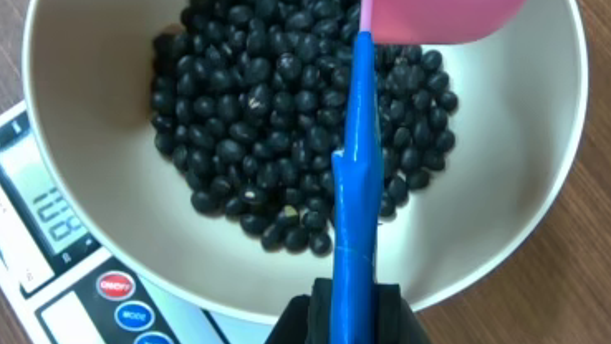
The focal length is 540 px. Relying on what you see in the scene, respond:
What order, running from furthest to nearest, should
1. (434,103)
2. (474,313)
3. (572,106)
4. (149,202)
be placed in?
(474,313) > (434,103) > (149,202) > (572,106)

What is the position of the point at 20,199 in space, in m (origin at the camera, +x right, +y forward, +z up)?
(-0.117, 0.233, -0.011)

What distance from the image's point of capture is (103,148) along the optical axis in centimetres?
17.9

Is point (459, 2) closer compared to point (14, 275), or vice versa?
point (459, 2)

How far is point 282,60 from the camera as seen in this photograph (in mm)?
196

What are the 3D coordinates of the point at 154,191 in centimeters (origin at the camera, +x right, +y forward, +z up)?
(-5.2, 19.5, -0.6)

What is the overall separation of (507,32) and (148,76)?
13.8cm

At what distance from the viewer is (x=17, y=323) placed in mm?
239

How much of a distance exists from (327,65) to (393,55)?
3.3 cm

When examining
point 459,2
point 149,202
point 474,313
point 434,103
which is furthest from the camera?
point 474,313

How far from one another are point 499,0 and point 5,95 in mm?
233

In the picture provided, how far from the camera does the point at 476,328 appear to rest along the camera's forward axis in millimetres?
241

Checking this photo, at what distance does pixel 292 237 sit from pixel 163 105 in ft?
0.227

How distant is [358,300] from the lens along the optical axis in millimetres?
80

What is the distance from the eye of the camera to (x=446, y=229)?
7.25 inches

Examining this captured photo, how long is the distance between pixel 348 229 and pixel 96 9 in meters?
0.136

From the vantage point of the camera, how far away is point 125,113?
199 mm

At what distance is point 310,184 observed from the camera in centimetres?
20.2

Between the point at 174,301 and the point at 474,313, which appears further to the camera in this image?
the point at 474,313

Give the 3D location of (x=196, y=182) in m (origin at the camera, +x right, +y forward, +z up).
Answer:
(-0.040, 0.206, -0.004)

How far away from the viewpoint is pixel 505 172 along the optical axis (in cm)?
17.9

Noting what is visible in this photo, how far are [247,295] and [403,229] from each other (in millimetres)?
71

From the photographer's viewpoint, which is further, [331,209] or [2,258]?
[2,258]
